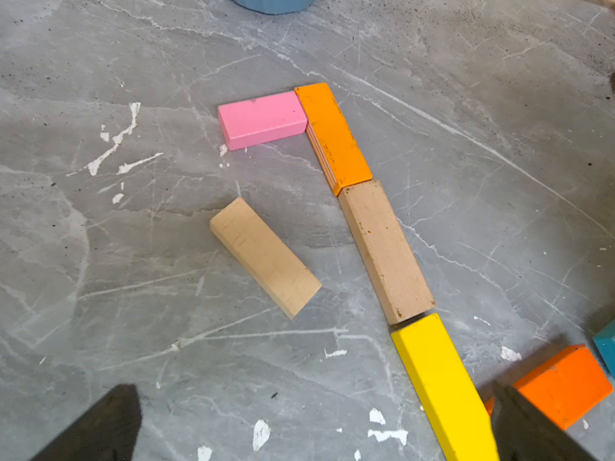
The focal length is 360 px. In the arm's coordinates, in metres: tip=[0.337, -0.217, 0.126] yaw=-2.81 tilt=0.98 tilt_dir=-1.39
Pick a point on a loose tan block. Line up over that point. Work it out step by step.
Loose tan block: at (264, 266)
Where the gripper would land: (261, 408)
Error right in the image ≈ -0.003 m
Error up in the image ≈ 0.070 m
Image right, in the arm's axes = (cos(yaw), sin(yaw)) = (cos(-2.81), sin(-2.81)) = (-0.946, -0.326)
Image up, in the arm's axes = (-sin(yaw), cos(yaw)) = (0.326, -0.946)
Move = error right × image right + error up × image up = -0.003 × (-0.946, -0.326) + 0.070 × (0.326, -0.946) = (0.026, -0.065) m
New position = tip + move = (0.337, -0.217) + (0.026, -0.065) = (0.363, -0.282) m
Length of the move = √(0.026² + (-0.065)²) = 0.070 m
Lined up to begin with (within 0.02 m)? 0.070 ≥ 0.02, so no
